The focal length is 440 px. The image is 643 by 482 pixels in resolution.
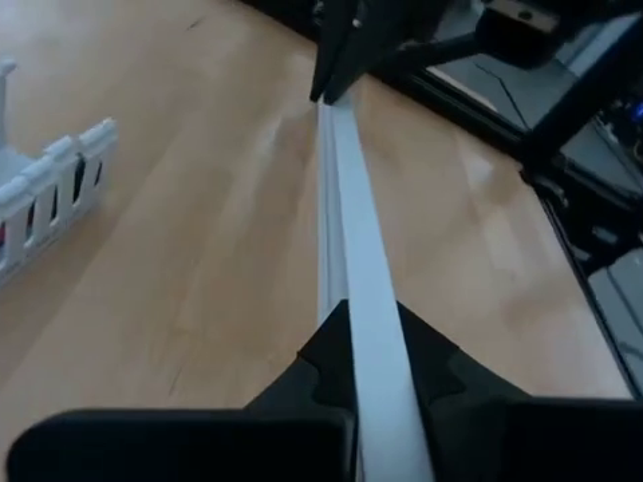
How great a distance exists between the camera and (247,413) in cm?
3.5

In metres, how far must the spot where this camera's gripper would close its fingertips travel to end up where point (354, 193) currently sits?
0.04

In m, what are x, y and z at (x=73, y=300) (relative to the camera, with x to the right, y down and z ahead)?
(-0.100, 0.024, 0.173)

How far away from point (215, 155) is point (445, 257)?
183mm

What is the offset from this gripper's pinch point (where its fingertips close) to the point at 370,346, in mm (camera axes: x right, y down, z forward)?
(-1, -1, -31)

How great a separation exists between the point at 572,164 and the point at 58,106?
61.3 centimetres

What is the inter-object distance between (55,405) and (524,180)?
1.766 feet

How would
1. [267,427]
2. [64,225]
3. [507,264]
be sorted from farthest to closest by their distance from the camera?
[507,264]
[64,225]
[267,427]

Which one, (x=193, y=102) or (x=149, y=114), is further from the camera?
(x=193, y=102)

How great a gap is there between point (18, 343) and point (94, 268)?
0.140ft

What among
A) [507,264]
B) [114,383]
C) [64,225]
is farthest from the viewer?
[507,264]

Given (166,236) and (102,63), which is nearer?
(166,236)

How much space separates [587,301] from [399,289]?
23.5 cm

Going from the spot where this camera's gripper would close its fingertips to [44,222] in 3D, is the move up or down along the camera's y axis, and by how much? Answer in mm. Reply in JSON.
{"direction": "up", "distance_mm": 27}

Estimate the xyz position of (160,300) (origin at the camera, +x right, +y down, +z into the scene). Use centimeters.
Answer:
(-7.1, 2.6, 19.1)

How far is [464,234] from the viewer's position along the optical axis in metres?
0.37

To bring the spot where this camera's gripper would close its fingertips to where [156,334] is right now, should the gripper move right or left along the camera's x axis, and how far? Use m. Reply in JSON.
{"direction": "left", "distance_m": 0.079}

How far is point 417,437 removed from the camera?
2.54 inches

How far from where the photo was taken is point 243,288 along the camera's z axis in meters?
0.22

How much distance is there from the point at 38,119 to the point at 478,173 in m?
0.41

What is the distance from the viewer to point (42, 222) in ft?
0.54

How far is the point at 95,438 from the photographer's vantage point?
35mm

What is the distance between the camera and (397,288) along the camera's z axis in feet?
0.91

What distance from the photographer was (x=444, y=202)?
390 millimetres

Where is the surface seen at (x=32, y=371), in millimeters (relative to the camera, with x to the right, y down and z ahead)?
(-101, 46, 150)

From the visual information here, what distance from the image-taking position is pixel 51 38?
27.5 cm

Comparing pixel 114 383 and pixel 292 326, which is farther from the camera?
pixel 292 326
